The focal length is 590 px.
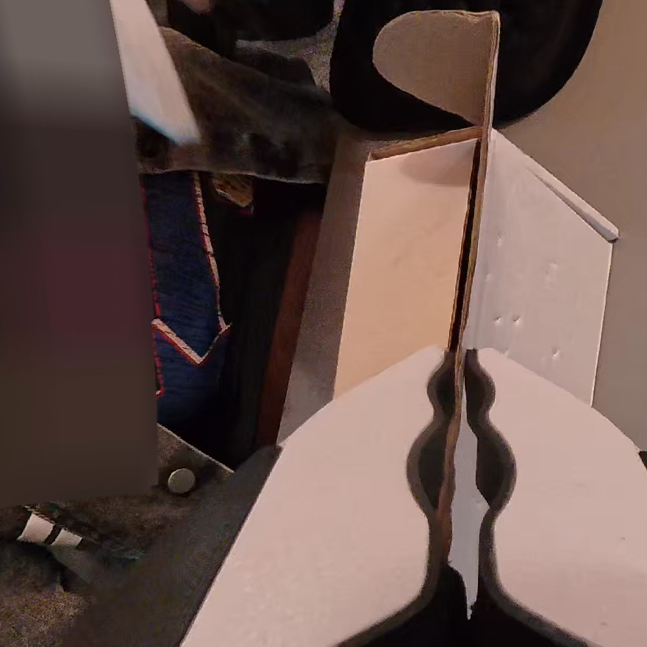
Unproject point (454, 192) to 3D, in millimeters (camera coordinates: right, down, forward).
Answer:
(43, -40, 184)

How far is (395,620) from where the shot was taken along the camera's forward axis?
0.065 metres

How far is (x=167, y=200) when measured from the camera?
41.2cm

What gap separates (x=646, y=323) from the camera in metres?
0.225

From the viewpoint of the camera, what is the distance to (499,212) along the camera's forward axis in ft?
0.616

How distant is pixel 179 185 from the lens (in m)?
0.414

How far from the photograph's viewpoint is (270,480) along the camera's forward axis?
0.091 metres

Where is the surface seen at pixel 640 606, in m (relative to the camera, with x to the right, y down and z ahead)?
(0.037, 0.034, 0.060)

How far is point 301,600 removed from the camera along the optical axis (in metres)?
0.070

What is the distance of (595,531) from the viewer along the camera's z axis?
71 millimetres

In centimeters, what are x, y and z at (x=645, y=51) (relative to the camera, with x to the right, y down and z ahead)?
(14.4, -12.0, 25.2)

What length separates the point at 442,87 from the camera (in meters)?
0.184
